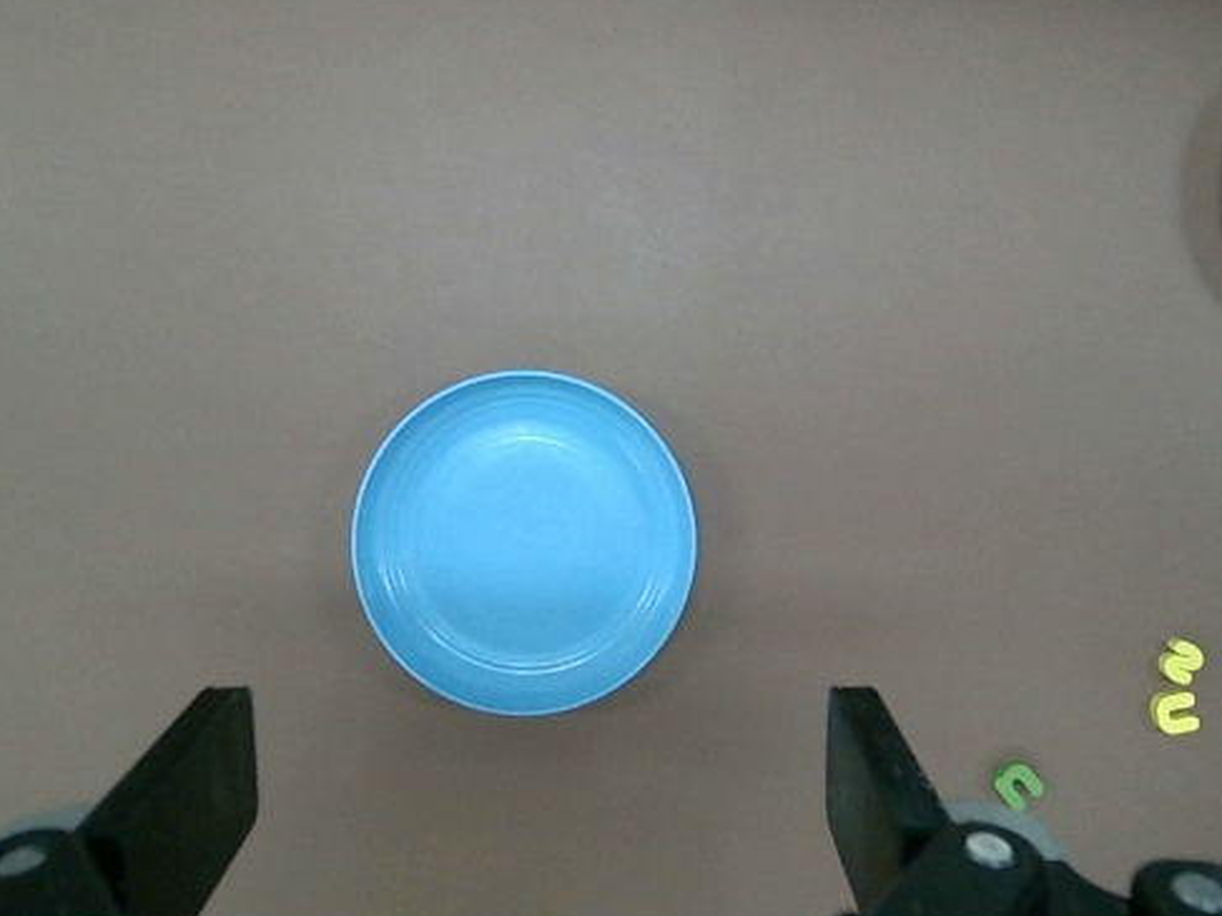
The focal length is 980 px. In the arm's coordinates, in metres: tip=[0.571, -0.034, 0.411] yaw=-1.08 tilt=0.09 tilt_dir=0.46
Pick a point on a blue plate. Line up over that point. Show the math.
Blue plate: pixel (523, 543)
Spot straight below the gripper: (588, 449)
Error right in the image ≈ -0.039 m
Error up in the image ≈ -0.054 m
Image right, in the arm's axes = (cos(yaw), sin(yaw)) = (cos(-1.08), sin(-1.08)) = (0.471, -0.882)
Image up, in the arm's axes = (-sin(yaw), cos(yaw)) = (0.882, 0.471)
Move = error right · image right + error up · image up = -0.039 · (0.471, -0.882) + (-0.054) · (0.882, 0.471) = (-0.066, 0.009) m
New position = tip + move = (0.571, -0.034) + (-0.066, 0.009) = (0.505, -0.025) m
Length of the move = √((-0.066)² + 0.009²) = 0.067 m
Already lined up (within 0.02 m)? 0.067 ≥ 0.02, so no
